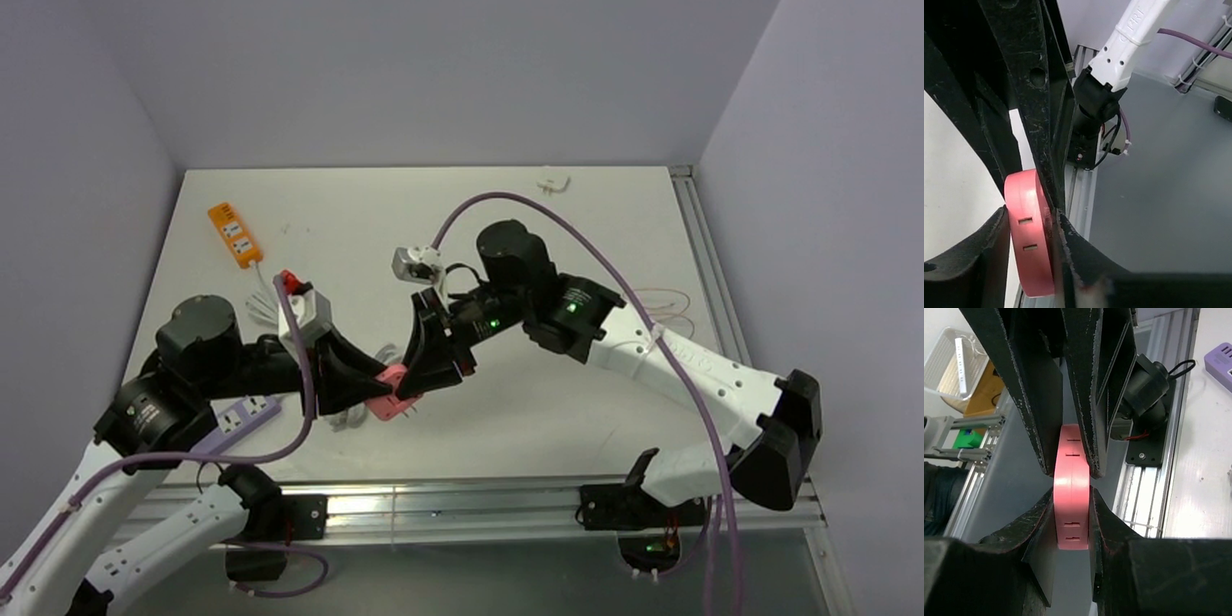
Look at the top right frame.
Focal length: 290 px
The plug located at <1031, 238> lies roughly 1.6 cm from the fingertips.
